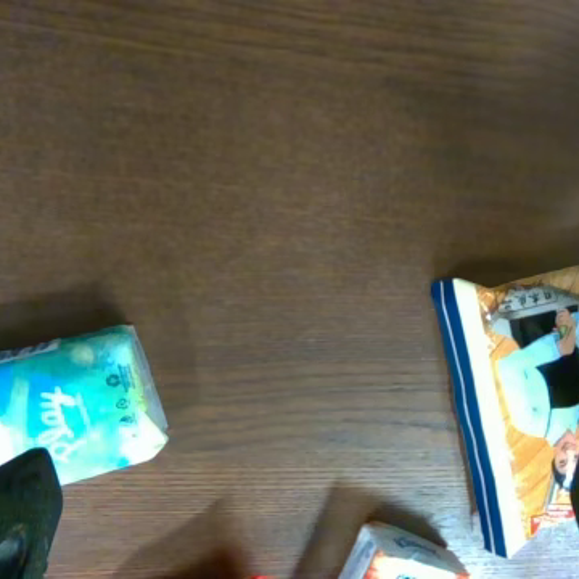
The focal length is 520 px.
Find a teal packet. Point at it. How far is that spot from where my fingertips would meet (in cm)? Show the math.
Where the fingertips would meet: pixel (315, 475), depth ≈ 9.5 cm
Teal packet: pixel (58, 394), depth ≈ 19.0 cm
Ahead = object depth - fingertip depth = 19.0 - 9.5 = 9.5 cm
Right of the fingertips ≈ -9.5 cm
Down from the fingertips ≈ 0.4 cm
Straight-line distance = √(ahead² + right² + down²) = √(9.5² + (-9.5)² + 0.4²) = 13.4 cm
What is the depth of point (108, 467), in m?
0.201
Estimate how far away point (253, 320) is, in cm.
23.0
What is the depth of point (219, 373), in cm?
22.9
